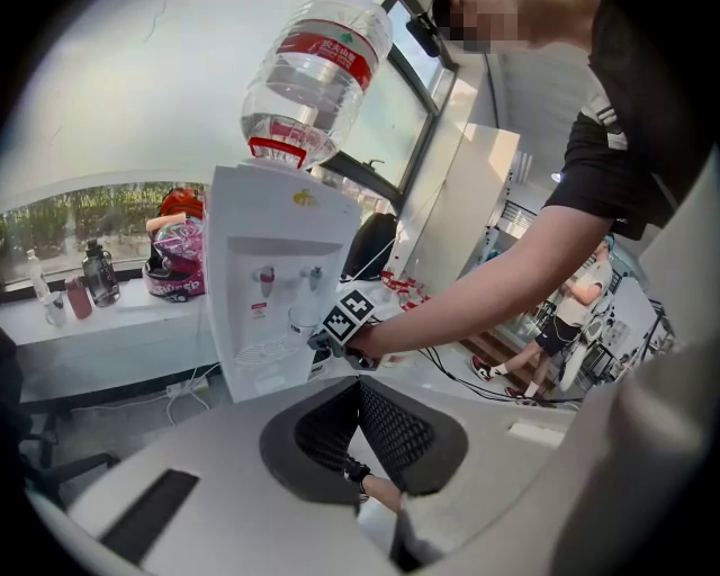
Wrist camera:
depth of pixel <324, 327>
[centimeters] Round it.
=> 31
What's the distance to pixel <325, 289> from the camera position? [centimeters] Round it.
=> 45
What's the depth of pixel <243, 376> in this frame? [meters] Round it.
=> 0.37
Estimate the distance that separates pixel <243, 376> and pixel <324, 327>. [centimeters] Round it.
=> 29
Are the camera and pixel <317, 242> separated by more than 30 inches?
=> No.
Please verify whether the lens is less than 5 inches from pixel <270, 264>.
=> No.
